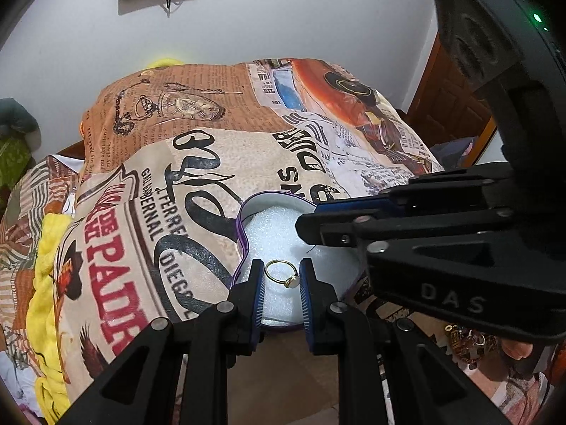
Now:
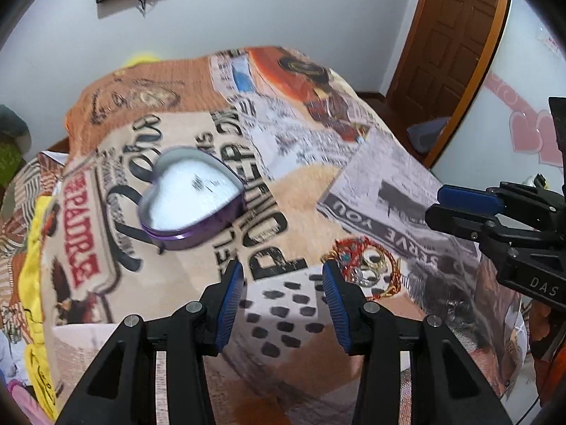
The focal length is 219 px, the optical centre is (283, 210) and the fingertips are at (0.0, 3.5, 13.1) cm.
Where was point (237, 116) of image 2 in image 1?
[314, 145]
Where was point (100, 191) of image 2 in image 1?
[143, 240]
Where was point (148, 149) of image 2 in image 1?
[208, 181]
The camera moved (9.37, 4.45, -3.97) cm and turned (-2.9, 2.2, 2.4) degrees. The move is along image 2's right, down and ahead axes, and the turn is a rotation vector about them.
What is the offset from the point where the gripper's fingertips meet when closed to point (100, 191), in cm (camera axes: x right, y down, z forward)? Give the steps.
Same point in image 1: (143, 240)
Lens distortion: too large to triangulate
Estimated depth ≈ 18.5 cm
Right of the camera ≈ -21.1 cm
Down from the camera ≈ -2.3 cm
From the fingertips = (right, down, depth) - fingertips = (-21.1, -2.3, 18.5) - (0.0, 3.5, 13.1) = (-21.1, -5.8, 5.4) cm
Is that point where the fingertips would close? no
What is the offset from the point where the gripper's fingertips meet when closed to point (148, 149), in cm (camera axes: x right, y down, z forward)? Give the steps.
Same point in image 1: (208, 181)
Lens distortion: too large to triangulate
Estimated depth ≈ 22.4 cm
Right of the camera ≈ -16.7 cm
Down from the camera ≈ -7.5 cm
From the fingertips = (right, down, depth) - fingertips = (-16.7, -7.5, 22.4) - (0.0, 3.5, 13.1) = (-16.7, -11.0, 9.3) cm
Is that point where the fingertips would close? no
